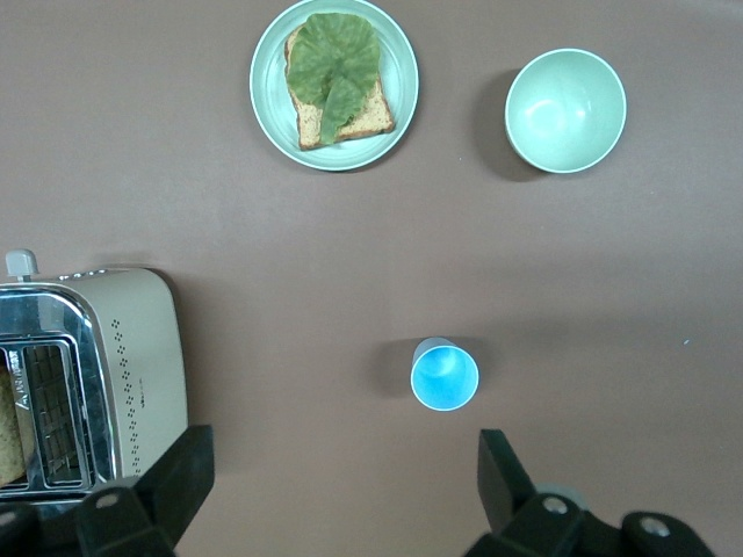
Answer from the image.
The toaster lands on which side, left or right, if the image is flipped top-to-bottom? Left
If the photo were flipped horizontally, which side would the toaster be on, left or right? Right
